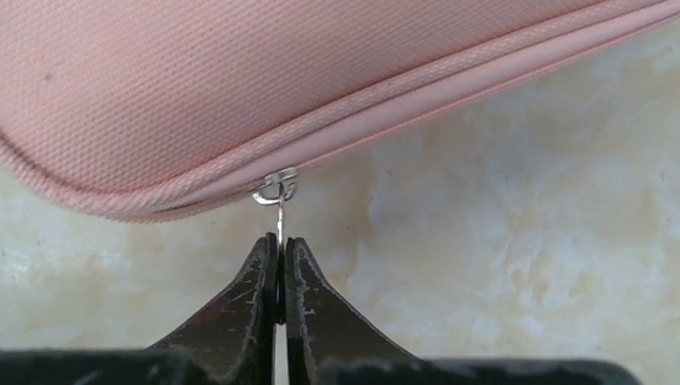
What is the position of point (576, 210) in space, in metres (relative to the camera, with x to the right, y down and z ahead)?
(0.103, 0.008, 0.242)

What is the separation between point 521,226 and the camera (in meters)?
0.239

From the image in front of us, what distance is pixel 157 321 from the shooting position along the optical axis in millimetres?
221

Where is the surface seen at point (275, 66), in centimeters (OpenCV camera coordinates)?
(-1.4, -2.7, 11.4)

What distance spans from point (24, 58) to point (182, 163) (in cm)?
3.9

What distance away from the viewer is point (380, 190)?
0.742 ft

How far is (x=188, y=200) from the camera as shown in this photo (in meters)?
0.119

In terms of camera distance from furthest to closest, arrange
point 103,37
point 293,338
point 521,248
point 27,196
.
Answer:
point 521,248 > point 27,196 > point 103,37 > point 293,338

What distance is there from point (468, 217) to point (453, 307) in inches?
1.60

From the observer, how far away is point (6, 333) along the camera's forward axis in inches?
8.31

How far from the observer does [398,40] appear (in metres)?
0.120

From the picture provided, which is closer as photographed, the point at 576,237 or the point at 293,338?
the point at 293,338

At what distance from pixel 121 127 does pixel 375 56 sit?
58mm

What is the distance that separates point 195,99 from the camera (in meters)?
0.112

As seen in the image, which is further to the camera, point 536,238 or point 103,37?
point 536,238

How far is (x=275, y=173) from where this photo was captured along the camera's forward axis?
0.410 feet

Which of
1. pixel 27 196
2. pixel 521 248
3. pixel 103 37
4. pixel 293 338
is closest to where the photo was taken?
pixel 293 338

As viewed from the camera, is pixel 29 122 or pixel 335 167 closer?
pixel 29 122

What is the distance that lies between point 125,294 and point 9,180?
6.5 centimetres

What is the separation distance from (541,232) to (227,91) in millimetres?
175

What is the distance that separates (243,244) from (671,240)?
0.631 ft

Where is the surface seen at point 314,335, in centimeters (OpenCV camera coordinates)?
(-0.4, 2.2, 8.2)

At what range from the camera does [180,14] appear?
0.108 metres
